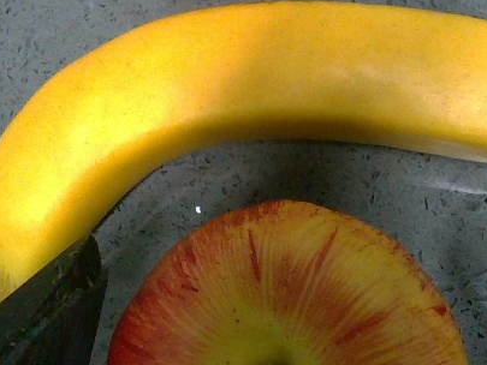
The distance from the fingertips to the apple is 28 mm.
